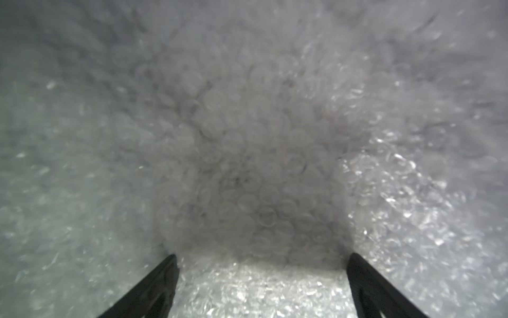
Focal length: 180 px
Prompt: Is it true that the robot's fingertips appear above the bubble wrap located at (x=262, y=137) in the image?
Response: No.

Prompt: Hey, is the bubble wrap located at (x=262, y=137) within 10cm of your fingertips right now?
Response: Yes.

